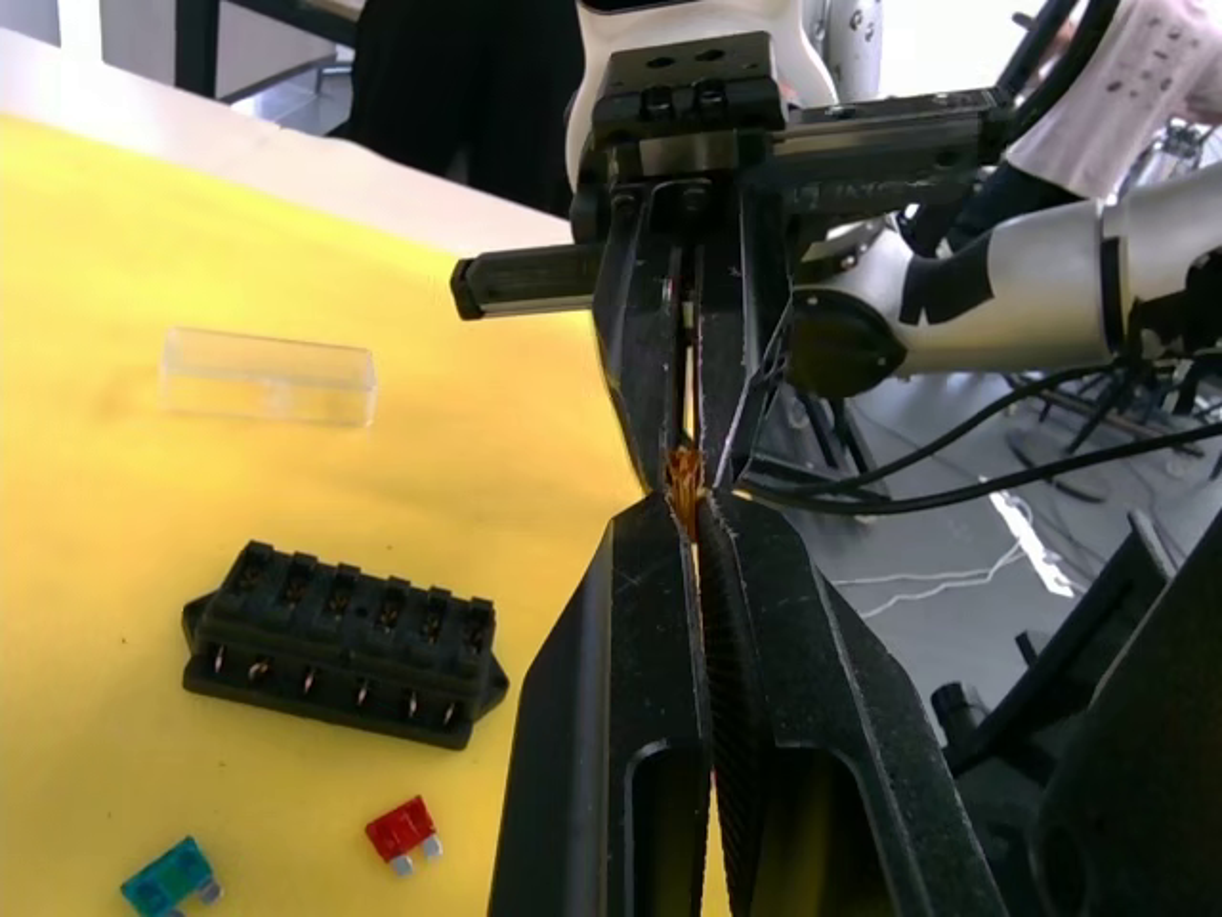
The longest side of the fuse box is approximately 10.9 cm.
The width of the fuse box is 4.7 cm.
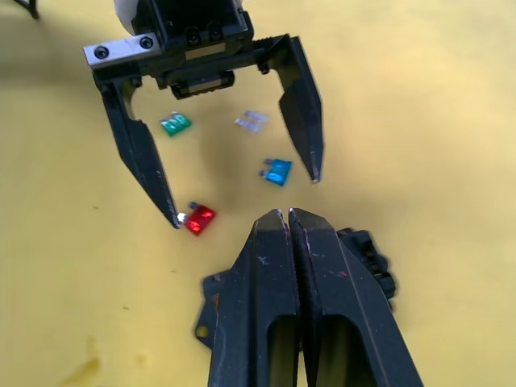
The width of the grey fuse near <251, 122> is 1.9 cm.
